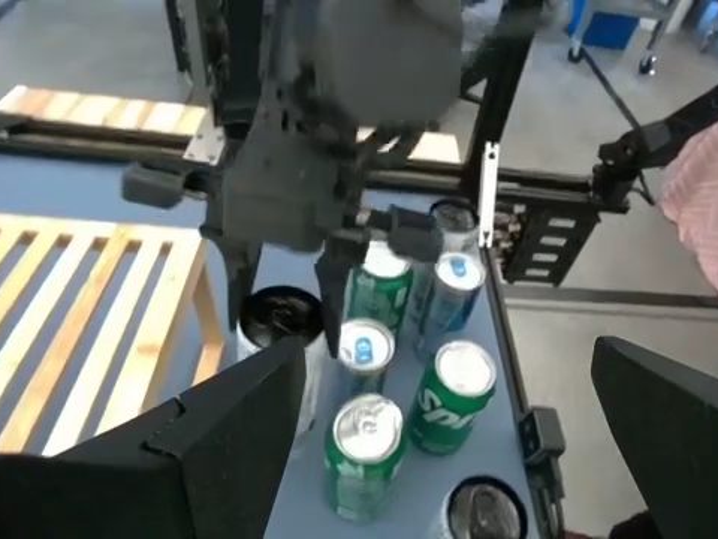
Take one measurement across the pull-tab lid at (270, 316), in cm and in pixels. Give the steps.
True size ~ 5.3 cm
Endpoints: (239, 320), (321, 310)
Size in the image = sqrt((321 - 239)**2 + (320 - 310)**2) = 83 px
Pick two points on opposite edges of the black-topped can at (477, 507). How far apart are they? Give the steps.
True size ~ 5.4 cm
Endpoints: (442, 507), (522, 507)
Size in the image = 522 - 442 = 80 px
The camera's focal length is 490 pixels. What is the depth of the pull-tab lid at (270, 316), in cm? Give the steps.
Depth = focal length * true size / size in the image = 490 * 5.3 / 83 = 31.3 cm
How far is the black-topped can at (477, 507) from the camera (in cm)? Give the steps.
Depth = focal length * true size / size in the image = 490 * 5.4 / 80 = 33.1 cm
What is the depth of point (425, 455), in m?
0.491
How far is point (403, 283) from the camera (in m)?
0.499
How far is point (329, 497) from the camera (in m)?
0.429
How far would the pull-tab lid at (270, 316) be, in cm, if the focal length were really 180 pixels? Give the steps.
Depth = focal length * true size / size in the image = 180 * 5.3 / 83 = 11.5 cm
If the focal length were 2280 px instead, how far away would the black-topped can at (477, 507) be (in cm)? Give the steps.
Depth = focal length * true size / size in the image = 2280 * 5.4 / 80 = 153.9 cm
